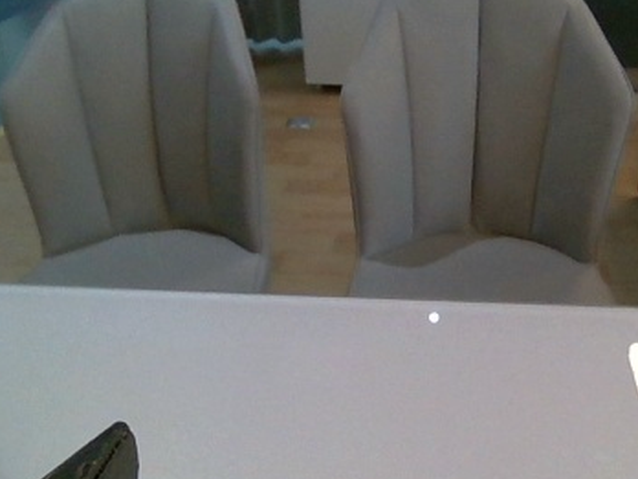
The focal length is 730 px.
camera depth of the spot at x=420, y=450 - 0.572 metres.
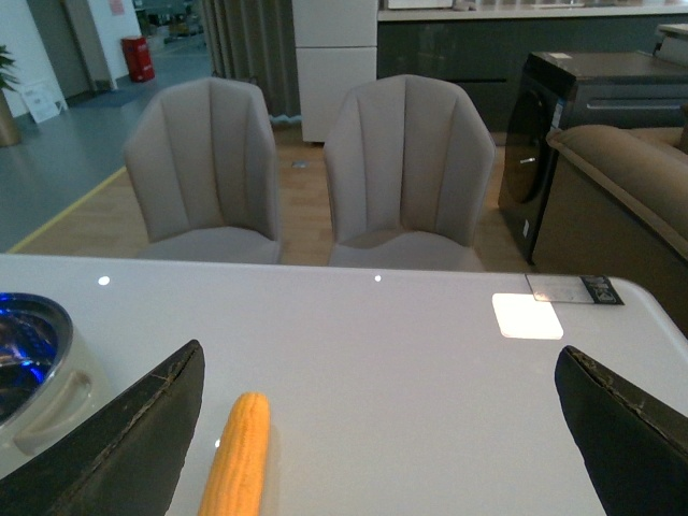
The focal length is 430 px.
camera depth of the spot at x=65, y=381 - 0.386 metres.
